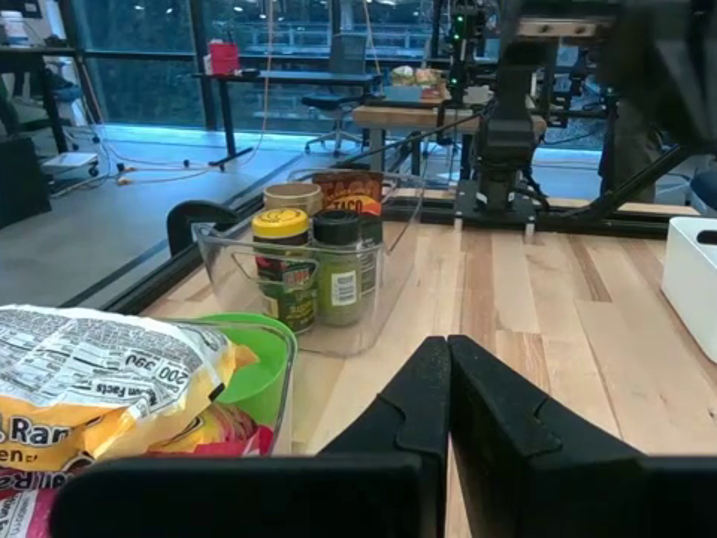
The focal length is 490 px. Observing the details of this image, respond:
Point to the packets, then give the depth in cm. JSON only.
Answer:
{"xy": [69, 396], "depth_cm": 19.2}

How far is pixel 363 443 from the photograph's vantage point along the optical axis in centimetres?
6.1

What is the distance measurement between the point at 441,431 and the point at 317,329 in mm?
417

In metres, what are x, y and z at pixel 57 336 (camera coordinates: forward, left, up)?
(0.219, 0.128, -0.029)

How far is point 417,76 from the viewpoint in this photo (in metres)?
2.269

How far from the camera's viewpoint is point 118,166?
4.378 metres

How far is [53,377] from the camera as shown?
7.81 inches

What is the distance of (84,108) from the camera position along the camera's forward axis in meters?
4.808

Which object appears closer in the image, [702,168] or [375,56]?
[702,168]

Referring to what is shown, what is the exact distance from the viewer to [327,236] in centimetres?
44.6

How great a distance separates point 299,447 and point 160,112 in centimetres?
522.6

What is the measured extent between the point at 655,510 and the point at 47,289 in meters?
2.924

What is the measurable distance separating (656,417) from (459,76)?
5.925 ft

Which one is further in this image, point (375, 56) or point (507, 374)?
point (375, 56)

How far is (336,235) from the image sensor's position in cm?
44.4

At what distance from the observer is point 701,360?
1.339 ft

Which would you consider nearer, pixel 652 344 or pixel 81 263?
pixel 652 344

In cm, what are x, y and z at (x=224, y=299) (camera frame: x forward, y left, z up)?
(49.0, 13.0, -3.0)
